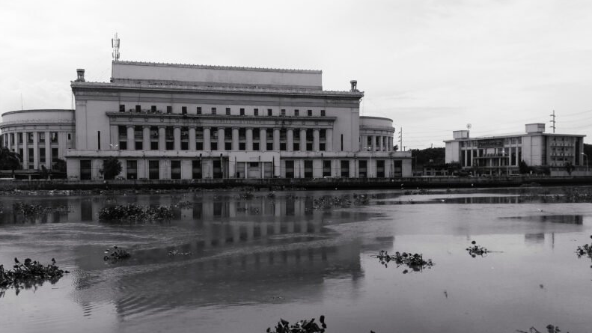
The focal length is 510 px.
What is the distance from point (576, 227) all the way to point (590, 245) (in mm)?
7343

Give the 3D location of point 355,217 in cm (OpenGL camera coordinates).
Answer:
(381, -327, -3272)

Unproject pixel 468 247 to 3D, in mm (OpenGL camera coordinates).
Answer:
(6790, -3186, -20386)

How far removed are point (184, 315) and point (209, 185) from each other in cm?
6069

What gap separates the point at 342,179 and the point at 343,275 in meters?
63.2

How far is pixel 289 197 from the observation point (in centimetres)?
5475

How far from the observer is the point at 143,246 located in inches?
827

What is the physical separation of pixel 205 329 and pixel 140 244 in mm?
12085

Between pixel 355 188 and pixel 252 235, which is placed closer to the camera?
pixel 252 235

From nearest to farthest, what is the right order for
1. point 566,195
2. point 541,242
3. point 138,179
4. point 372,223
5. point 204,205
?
1. point 541,242
2. point 372,223
3. point 204,205
4. point 566,195
5. point 138,179

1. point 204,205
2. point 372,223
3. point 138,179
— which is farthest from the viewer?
point 138,179

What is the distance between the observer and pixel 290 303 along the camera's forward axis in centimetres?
1246

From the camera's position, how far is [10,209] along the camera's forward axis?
39.4m

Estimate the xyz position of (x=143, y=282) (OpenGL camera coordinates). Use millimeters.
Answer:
(-4465, -3396, -14592)

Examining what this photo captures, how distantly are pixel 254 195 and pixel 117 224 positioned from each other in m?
29.9

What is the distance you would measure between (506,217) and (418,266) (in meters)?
18.6

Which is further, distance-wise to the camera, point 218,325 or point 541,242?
point 541,242

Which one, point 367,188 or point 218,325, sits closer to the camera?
point 218,325

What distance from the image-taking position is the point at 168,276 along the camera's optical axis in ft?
50.2

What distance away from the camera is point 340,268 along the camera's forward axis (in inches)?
649

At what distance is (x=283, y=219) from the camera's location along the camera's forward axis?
31.4 metres

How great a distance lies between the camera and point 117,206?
109ft

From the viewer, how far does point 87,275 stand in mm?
15462
